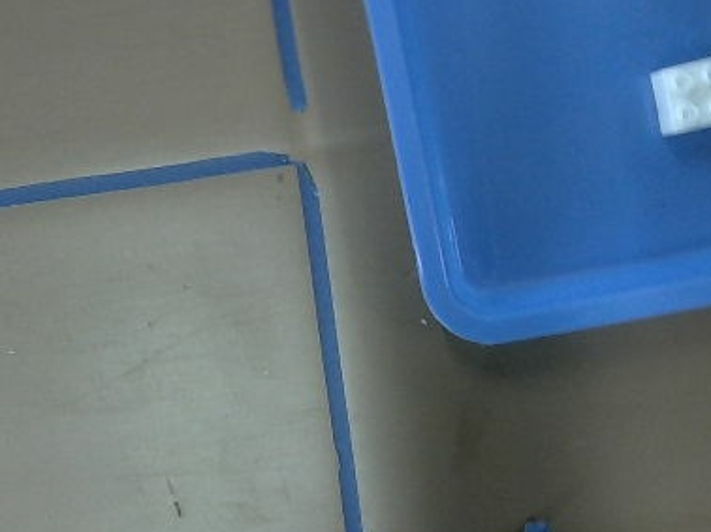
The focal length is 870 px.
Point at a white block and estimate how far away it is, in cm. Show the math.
Location: (691, 91)
Edge pixels: (686, 64), (699, 128)
Apparent size = √((699 - 686)² + (128 - 64)²) = 65 px
True size ≈ 3.4 cm
Distance from the camera = focal length · true size / apparent size = 870 · 3.4 / 65 = 45.5 cm
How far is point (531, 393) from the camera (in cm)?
49.6
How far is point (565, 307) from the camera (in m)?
0.46
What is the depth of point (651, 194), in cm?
47.7
